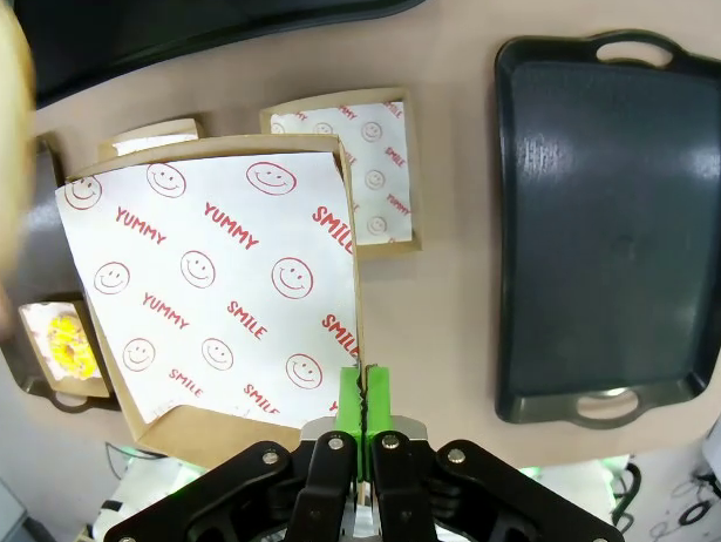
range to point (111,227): 15 centimeters.
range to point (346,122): 37 centimeters.
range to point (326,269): 15 centimeters.
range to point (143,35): 35 centimeters.
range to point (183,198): 14 centimeters.
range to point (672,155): 33 centimeters.
